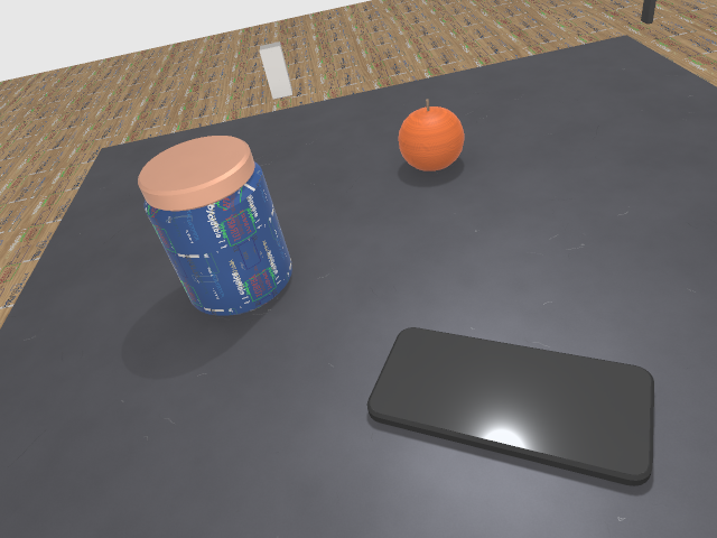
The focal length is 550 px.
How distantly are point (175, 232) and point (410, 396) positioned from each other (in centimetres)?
18.0

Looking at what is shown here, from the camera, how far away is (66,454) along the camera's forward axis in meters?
0.33

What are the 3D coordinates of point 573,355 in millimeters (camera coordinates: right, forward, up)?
(123, 314, -50)

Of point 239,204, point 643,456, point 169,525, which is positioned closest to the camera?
point 643,456

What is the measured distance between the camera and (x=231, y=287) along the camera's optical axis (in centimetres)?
38.0

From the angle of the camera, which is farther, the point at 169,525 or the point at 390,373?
the point at 390,373

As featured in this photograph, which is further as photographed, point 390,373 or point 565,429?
point 390,373

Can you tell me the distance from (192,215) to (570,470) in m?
0.26

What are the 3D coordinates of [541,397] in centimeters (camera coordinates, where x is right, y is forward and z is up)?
(9.9, 29.6, -6.9)

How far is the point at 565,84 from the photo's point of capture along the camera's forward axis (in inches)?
23.78

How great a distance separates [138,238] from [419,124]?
0.28 m

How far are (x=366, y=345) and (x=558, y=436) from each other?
0.13 metres

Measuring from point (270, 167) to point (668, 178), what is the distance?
368 millimetres

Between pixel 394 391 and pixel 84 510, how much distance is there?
0.600 feet

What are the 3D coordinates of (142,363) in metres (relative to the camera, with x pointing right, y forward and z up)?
(-0.150, 0.381, -0.066)

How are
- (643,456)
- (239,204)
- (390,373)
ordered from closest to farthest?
(643,456) → (390,373) → (239,204)

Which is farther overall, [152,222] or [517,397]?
[152,222]

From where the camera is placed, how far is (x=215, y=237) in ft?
1.16

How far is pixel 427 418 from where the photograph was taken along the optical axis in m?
0.30

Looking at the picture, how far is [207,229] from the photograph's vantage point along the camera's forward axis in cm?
34.9

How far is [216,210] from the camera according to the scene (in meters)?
0.34

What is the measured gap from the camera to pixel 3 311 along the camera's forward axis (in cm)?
202.5

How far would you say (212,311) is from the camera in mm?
396
